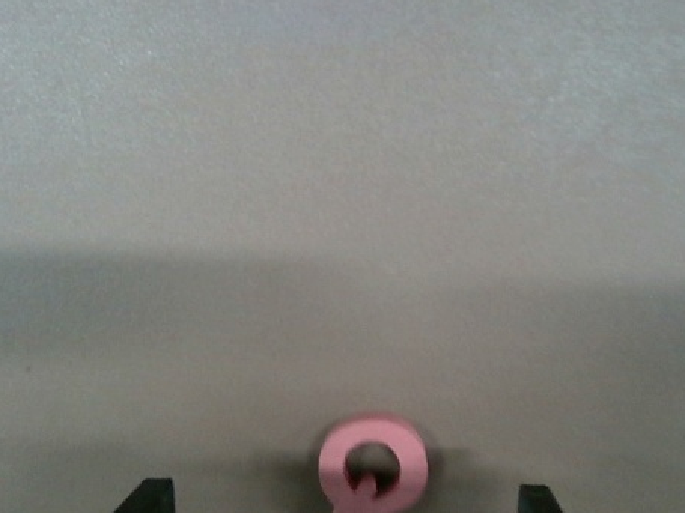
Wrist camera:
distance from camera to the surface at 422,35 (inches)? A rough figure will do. 6 inches
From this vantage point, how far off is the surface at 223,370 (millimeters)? 177 millimeters
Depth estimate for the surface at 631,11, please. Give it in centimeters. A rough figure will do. 16 centimeters
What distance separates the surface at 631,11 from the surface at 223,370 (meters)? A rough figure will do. 0.15 meters
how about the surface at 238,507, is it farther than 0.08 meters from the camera Yes
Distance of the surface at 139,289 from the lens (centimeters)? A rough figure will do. 17 centimeters
